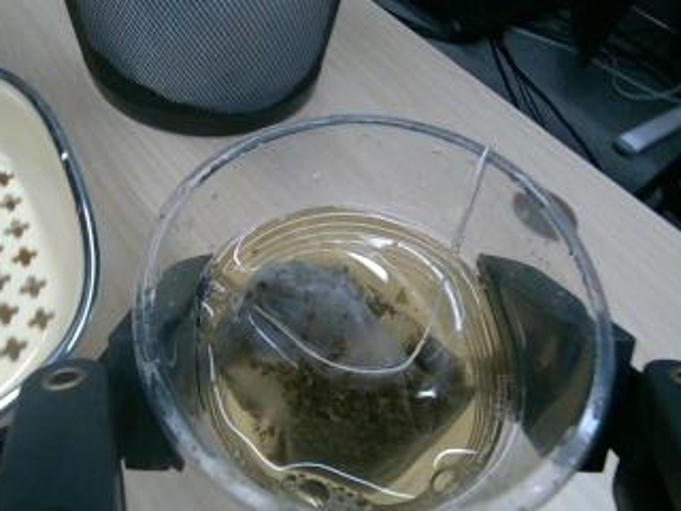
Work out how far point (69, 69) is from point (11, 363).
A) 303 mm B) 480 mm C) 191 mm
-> A)
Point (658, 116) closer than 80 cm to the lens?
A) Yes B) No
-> B)
